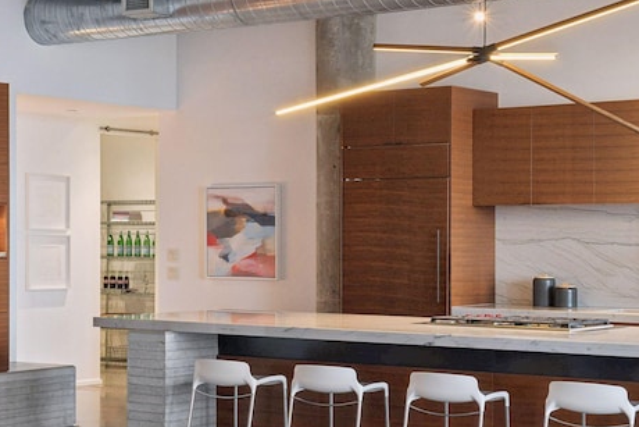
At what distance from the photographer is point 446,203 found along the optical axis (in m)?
8.90

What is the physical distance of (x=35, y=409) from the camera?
30.4 feet

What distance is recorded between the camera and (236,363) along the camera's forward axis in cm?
686

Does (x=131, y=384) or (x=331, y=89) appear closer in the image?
(x=131, y=384)

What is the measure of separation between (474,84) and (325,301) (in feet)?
6.80

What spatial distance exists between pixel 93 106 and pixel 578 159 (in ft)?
14.3

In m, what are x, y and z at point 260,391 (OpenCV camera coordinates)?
(-0.36, 1.09, 7.63)

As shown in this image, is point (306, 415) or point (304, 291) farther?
point (304, 291)

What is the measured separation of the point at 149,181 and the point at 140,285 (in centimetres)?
113

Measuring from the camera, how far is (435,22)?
9689 mm

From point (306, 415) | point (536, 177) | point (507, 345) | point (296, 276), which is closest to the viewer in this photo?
point (507, 345)

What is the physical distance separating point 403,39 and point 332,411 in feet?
12.4

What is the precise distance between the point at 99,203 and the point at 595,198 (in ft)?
17.0

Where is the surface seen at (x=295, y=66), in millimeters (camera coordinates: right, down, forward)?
(-202, -1231, 10503)

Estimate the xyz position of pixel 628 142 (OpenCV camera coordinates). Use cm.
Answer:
(210, -48, 844)

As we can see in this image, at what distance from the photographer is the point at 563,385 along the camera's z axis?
580 cm

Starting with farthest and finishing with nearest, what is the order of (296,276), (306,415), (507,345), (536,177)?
(296,276) > (536,177) > (306,415) > (507,345)

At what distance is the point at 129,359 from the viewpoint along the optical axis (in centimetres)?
752

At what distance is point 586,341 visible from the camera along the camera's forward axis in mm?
5844

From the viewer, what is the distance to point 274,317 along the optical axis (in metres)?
7.53

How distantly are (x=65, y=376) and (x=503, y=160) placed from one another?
365cm

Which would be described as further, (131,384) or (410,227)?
(410,227)

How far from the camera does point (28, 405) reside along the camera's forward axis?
9209mm
